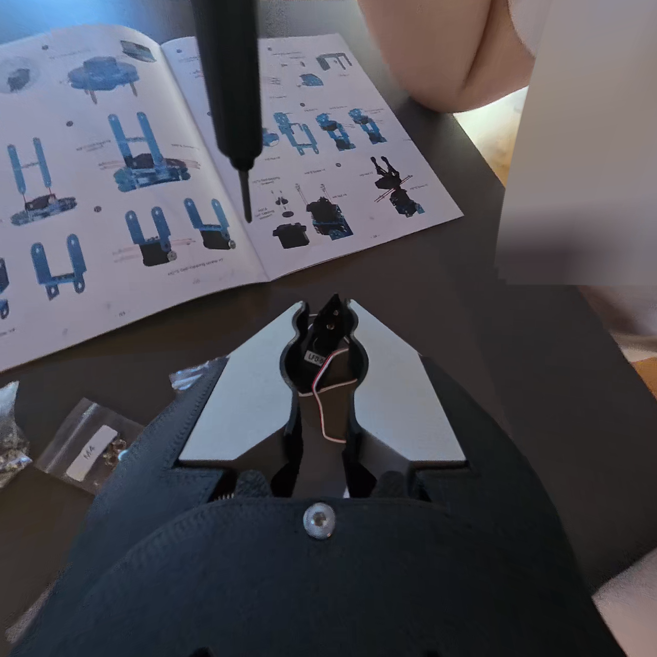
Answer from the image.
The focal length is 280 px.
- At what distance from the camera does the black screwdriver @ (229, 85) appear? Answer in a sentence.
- It's 79 mm away.
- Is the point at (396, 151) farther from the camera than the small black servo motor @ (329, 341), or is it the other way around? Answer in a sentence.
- The point at (396, 151), it's more distant.
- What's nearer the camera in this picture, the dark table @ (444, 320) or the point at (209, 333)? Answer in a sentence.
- That would be the point at (209, 333).
